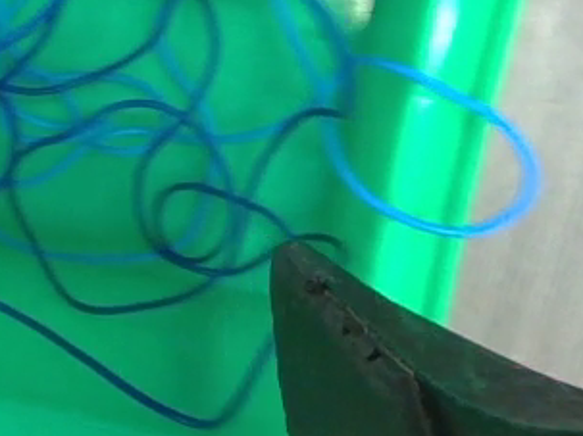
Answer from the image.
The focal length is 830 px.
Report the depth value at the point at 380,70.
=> 18.9 cm
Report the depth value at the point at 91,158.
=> 21.7 cm
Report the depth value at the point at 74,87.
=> 21.1 cm
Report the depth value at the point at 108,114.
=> 21.3 cm
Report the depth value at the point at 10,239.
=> 22.1 cm
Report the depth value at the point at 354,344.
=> 10.2 cm
